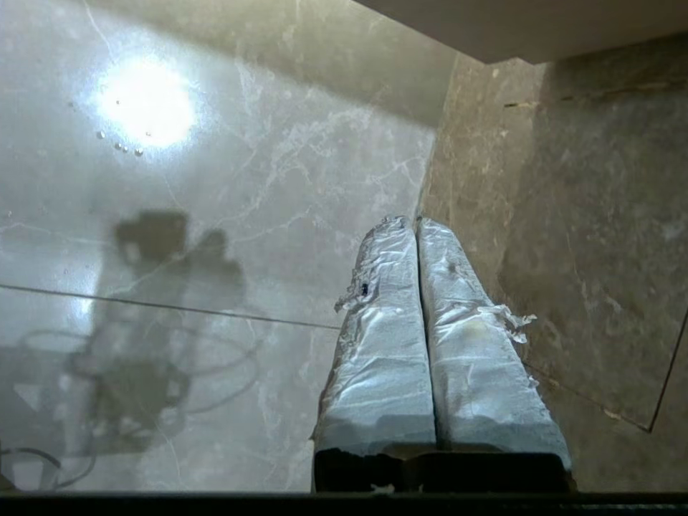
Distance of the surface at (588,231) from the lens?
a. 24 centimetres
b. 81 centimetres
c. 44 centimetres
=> c
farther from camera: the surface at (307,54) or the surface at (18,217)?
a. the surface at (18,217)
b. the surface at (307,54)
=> b
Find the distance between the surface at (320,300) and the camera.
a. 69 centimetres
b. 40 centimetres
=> a
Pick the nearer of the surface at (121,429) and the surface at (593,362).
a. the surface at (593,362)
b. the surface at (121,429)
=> a
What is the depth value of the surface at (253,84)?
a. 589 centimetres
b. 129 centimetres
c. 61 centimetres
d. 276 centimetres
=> c
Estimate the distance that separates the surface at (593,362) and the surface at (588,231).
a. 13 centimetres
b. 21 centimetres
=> a
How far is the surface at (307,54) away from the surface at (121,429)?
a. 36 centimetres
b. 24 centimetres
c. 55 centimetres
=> c
